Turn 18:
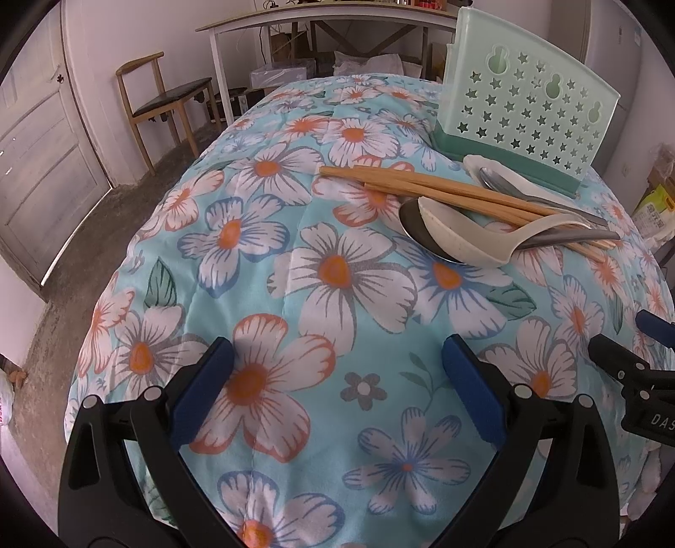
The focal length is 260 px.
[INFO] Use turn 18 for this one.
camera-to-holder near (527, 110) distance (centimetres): 14.8
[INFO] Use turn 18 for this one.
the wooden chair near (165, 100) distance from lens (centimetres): 84.6
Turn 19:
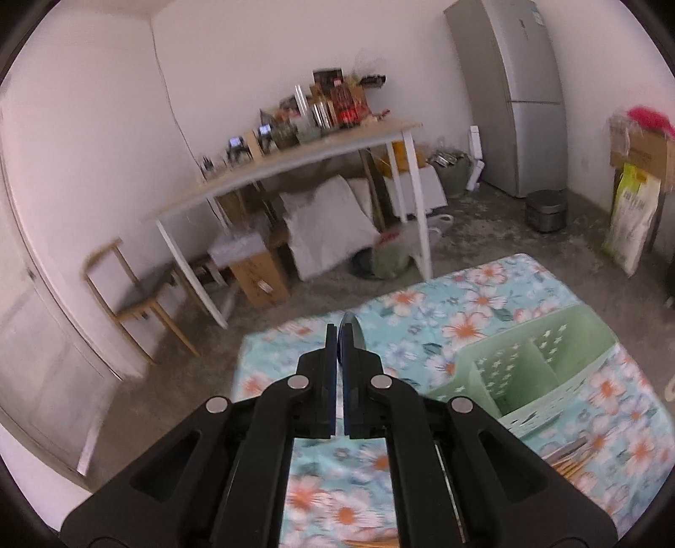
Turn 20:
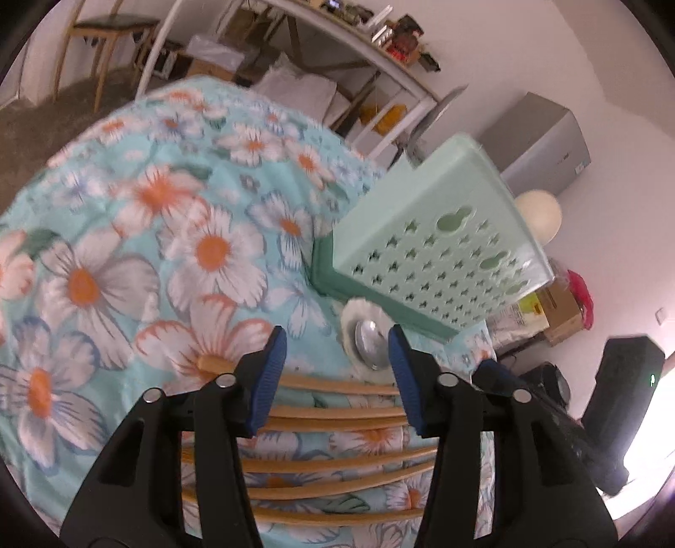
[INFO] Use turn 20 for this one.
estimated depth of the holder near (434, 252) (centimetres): 16.7
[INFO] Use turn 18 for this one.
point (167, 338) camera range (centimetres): 10.2
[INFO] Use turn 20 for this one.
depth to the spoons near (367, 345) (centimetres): 18.4
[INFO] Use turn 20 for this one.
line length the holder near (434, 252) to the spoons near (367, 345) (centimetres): 8.2
